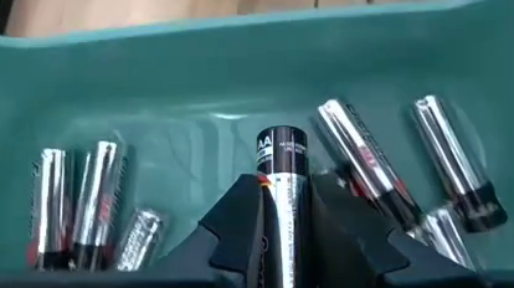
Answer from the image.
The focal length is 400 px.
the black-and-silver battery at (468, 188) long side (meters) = 0.049
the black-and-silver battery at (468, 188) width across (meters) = 0.013
